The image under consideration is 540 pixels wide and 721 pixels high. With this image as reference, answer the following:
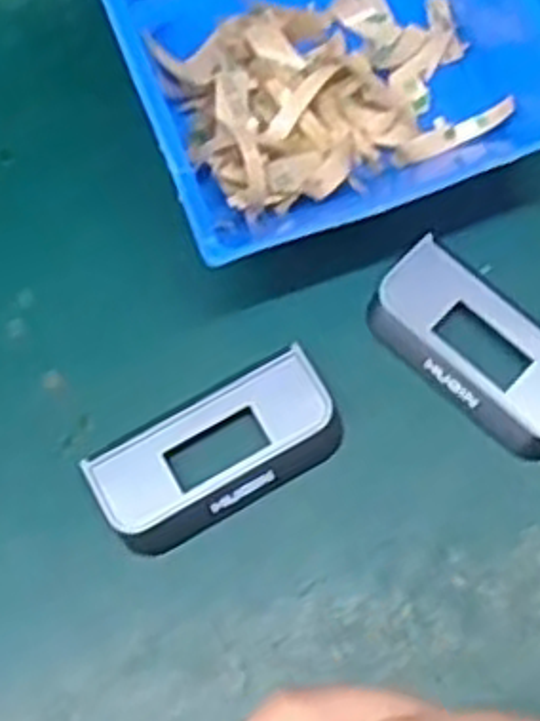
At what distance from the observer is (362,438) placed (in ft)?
1.114

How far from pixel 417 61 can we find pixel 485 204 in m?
0.058

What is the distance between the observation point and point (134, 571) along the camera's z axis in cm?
33.7

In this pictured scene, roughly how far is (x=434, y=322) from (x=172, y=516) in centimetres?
9.9

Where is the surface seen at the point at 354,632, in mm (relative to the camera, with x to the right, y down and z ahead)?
(25, 79, 321)

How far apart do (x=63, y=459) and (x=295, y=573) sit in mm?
80

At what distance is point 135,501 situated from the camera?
33.2 centimetres

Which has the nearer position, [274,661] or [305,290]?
[274,661]

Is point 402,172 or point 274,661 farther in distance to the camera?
point 402,172

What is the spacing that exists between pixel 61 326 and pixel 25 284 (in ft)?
0.062

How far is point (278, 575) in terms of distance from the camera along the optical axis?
0.330 m

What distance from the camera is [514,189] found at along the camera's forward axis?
0.359 meters

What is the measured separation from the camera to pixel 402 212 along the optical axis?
0.354 m

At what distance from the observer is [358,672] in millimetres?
316

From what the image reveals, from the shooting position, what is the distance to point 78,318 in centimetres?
35.9

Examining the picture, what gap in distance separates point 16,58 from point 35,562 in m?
0.172

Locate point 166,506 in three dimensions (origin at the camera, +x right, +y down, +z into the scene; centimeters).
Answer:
(-3.0, 4.3, 33.0)

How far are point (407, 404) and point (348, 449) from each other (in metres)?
0.023

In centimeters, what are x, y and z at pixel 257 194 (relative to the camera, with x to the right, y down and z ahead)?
(-0.4, -5.3, 35.2)

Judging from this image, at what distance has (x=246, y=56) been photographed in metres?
0.372
